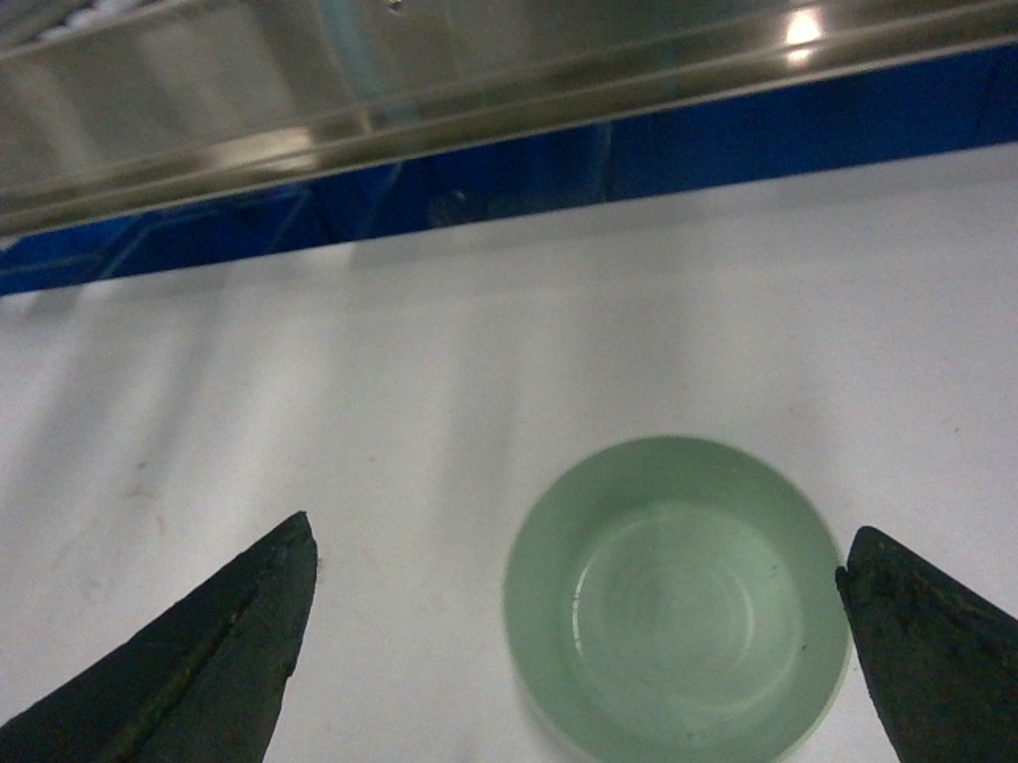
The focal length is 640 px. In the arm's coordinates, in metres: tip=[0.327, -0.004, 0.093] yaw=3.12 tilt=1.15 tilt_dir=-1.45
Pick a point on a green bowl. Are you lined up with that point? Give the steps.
Green bowl: pixel (676, 628)
Spot straight below the gripper: (682, 706)
Offset right in the picture ≈ 0.001 m
Offset up in the picture ≈ 0.028 m
Picture right, in the arm's axes = (cos(yaw), sin(yaw)) = (cos(3.12), sin(3.12)) = (-1.000, 0.022)
Picture up, in the arm's axes = (-sin(yaw), cos(yaw)) = (-0.022, -1.000)
Move = offset right × picture right + offset up × picture up = 0.001 × (-1.000, 0.022) + 0.028 × (-0.022, -1.000) = (-0.002, -0.028) m
New position = tip + move = (0.327, -0.004) + (-0.002, -0.028) = (0.325, -0.032) m
Distance to move = √((-0.002)² + (-0.028)²) = 0.028 m
Lined up (within 0.02 m)? 0.028 ≥ 0.02, so no
